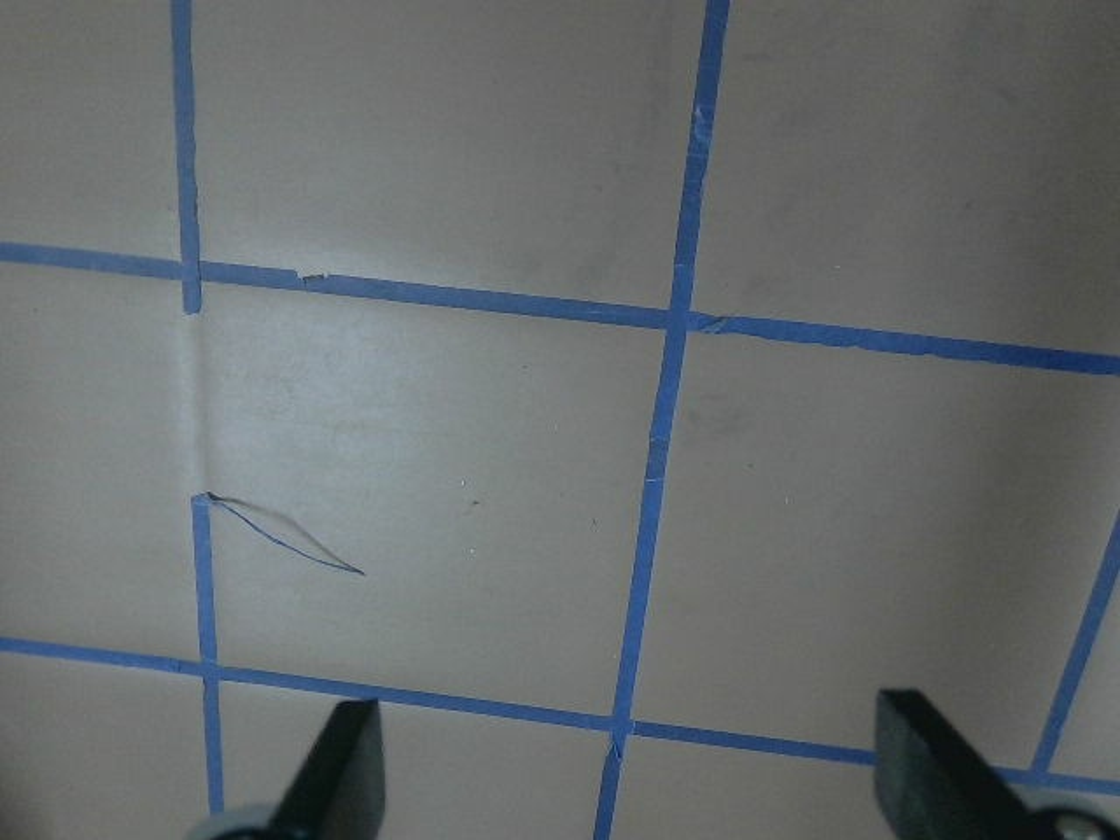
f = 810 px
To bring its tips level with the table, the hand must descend 26.2cm.
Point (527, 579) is 0.0cm above the table.
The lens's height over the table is 39.7cm.
